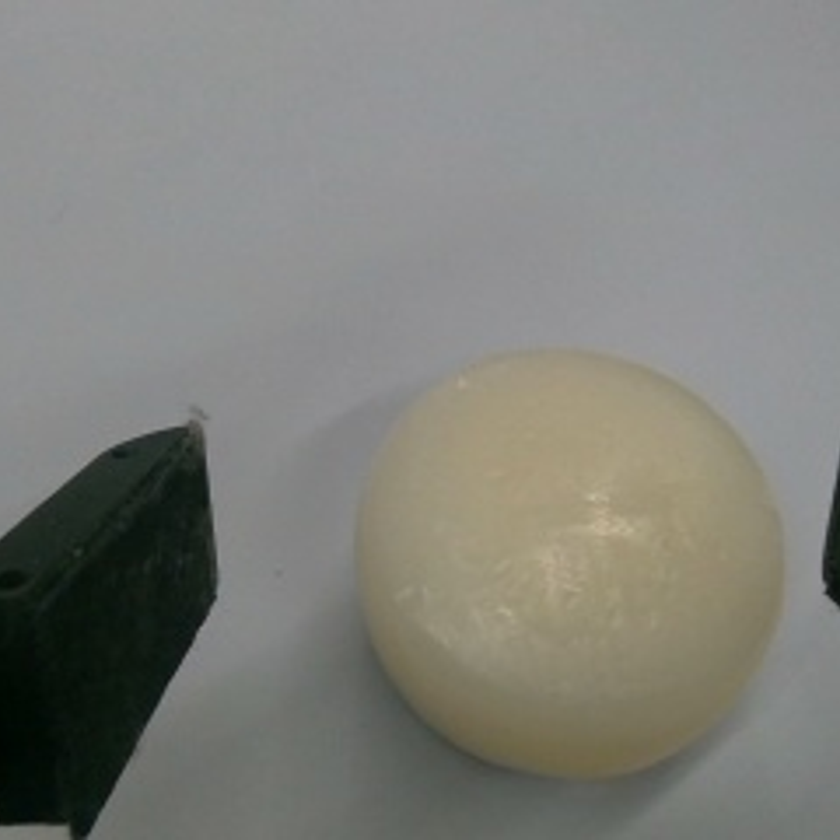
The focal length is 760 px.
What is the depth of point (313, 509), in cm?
14.8
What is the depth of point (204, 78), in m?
0.22
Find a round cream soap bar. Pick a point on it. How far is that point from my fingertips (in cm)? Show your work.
Where the fingertips would meet: at (506, 470), depth ~ 11.4 cm
Round cream soap bar: at (572, 526), depth ~ 10.9 cm
Forward = object depth - fingertip depth = 10.9 - 11.4 = -0.5 cm
Right of the fingertips ~ 0.9 cm
Down from the fingertips ~ 0.8 cm
Total distance = sqrt(forward**2 + right**2 + down**2) = sqrt((-0.5)**2 + 0.9**2 + 0.8**2) = 1.3 cm
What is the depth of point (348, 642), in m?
0.13
